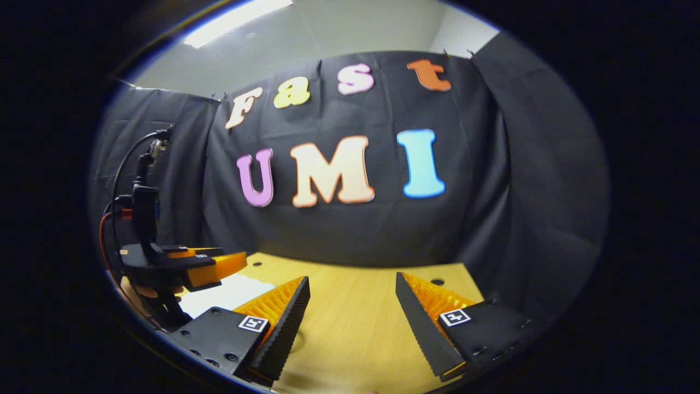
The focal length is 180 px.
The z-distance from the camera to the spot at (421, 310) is 3 inches.
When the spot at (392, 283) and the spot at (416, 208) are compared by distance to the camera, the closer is the spot at (392, 283).
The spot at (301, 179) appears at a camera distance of 31 inches.
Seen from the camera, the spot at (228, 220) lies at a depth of 35 inches.
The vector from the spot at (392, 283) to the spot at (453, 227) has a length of 15 inches.
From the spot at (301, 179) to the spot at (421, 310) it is 30 inches.
